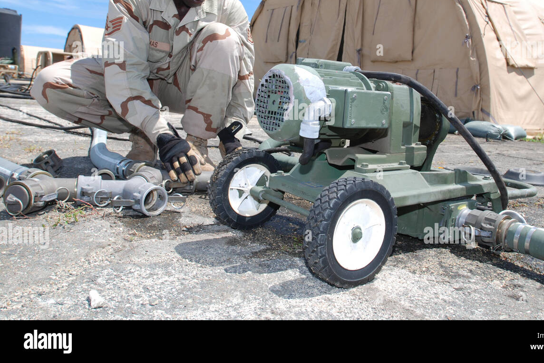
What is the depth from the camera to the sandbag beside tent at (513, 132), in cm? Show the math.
Edges: (502, 133), (526, 135)
True size across the view ≈ 37.0 cm
Size in the image = √((526 − 502)² + (135 − 133)²) = 24 px
Focal length ≈ 440 px
Distance = focal length × true size ÷ size in the image = 440 × 37.0 ÷ 24 = 678.3 cm
